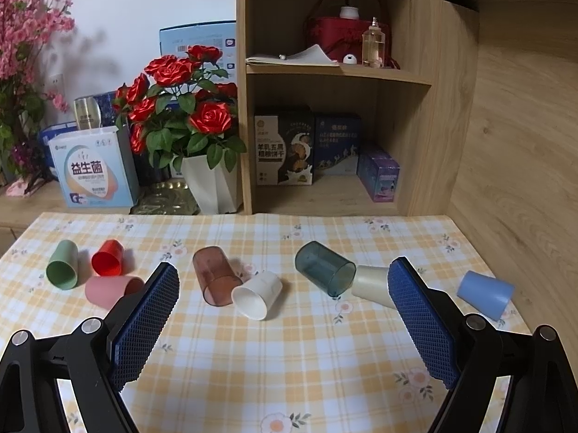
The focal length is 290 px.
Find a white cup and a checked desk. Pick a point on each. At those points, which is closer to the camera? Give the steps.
White cup: at (256, 294), depth ≈ 40.6 cm
Checked desk: at (285, 368), depth ≈ 34.6 cm
Depths: 34.6 < 40.6
Answer: checked desk
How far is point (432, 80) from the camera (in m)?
0.541
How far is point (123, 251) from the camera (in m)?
0.558
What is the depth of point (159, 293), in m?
0.092
